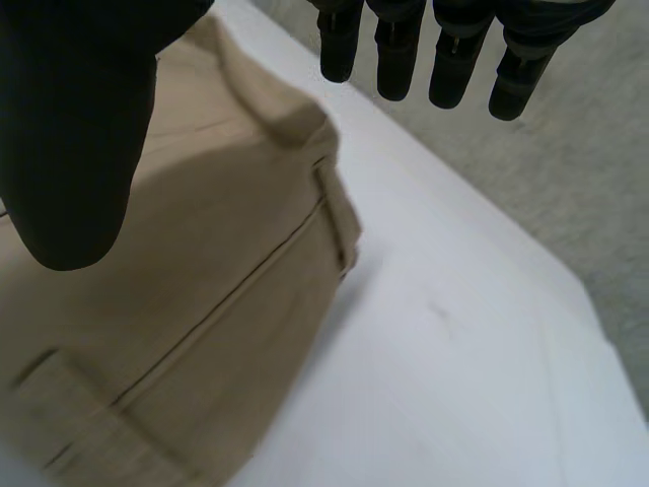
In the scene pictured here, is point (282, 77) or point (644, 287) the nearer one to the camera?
point (282, 77)

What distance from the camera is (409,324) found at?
0.854ft

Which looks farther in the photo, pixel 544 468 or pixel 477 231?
pixel 477 231

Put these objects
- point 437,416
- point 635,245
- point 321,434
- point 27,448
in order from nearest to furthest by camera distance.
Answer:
point 27,448 → point 321,434 → point 437,416 → point 635,245

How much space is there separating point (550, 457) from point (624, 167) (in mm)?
463

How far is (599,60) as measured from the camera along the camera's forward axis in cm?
50.5

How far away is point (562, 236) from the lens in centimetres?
60.6

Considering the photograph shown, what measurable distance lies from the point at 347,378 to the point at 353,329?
34mm

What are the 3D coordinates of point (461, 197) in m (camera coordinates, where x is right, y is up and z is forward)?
(0.193, 0.059, 0.547)

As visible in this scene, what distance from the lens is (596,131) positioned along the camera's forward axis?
0.536 meters

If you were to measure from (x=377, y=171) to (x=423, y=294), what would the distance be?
169mm

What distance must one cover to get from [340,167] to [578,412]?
28.1cm

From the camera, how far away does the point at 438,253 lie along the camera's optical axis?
14.47 inches

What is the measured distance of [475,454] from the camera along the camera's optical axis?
212 millimetres

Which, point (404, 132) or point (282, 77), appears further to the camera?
point (404, 132)

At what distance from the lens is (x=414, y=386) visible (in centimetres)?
22.2

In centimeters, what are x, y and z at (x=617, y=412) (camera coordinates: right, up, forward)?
(26.2, -15.3, 35.1)

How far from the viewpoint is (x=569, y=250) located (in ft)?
2.001

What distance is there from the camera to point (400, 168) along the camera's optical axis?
474 millimetres

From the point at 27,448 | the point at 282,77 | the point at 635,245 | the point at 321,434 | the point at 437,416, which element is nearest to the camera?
the point at 27,448

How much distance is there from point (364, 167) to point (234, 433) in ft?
1.022

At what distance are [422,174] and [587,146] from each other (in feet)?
0.808

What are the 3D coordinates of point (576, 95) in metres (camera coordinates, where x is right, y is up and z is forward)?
(0.342, 0.193, 0.529)
